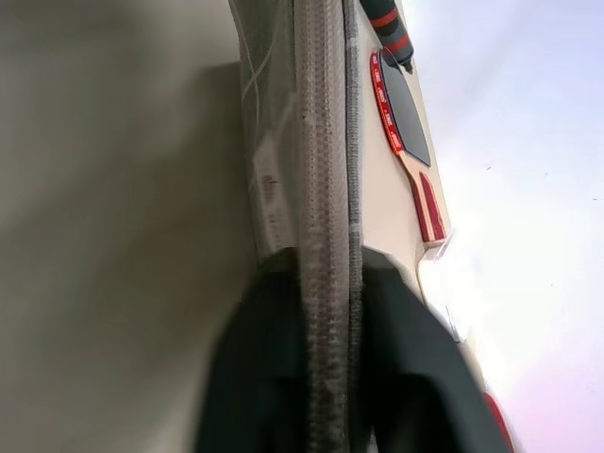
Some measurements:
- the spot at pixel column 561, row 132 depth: 56 centimetres.
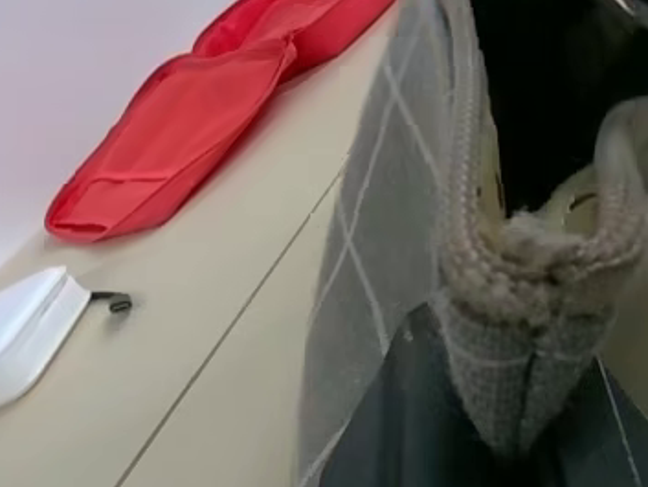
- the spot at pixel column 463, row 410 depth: 6 centimetres.
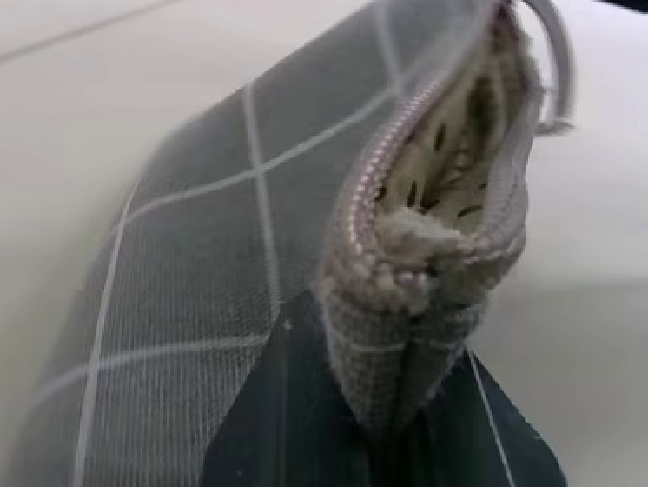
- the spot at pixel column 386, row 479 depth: 7 centimetres.
